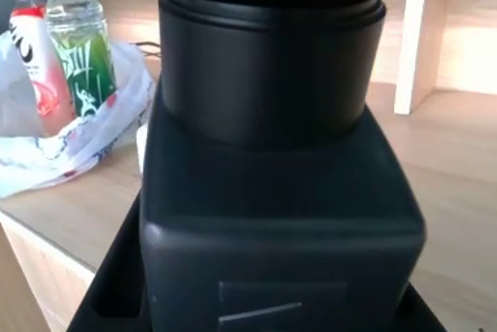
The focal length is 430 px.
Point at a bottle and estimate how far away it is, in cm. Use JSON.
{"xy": [74, 17], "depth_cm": 48.1}
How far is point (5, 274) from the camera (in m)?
1.33
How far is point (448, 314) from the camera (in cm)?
26.6
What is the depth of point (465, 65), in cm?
52.5
